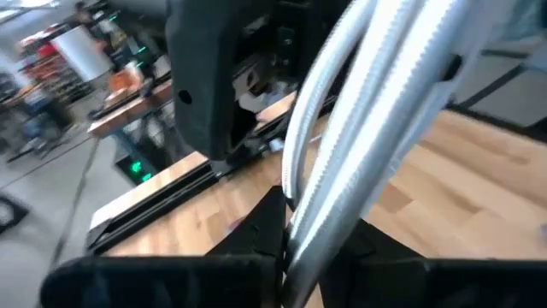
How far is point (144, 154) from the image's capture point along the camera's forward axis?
5.502 feet

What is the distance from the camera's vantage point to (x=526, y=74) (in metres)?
1.81

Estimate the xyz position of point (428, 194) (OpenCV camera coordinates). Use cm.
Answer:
(21.9, 5.4, 39.4)

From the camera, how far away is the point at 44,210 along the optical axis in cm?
306.5

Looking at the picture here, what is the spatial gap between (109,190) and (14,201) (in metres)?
1.39

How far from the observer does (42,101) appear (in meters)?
4.33

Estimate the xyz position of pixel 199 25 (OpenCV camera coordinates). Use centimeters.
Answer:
(-2.5, -4.2, 8.9)

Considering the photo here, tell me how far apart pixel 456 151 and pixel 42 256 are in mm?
3165

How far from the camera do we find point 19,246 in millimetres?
2677

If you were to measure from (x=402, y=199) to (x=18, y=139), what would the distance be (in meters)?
5.82

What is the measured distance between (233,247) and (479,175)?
0.44 metres

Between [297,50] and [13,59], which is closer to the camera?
[297,50]

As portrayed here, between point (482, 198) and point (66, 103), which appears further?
point (66, 103)

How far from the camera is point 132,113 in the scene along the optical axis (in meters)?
1.49

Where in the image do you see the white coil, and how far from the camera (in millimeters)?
(301, 245), 69 millimeters

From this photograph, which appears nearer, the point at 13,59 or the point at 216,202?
the point at 216,202

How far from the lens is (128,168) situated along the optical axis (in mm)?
1929

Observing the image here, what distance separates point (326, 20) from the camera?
12.2 centimetres
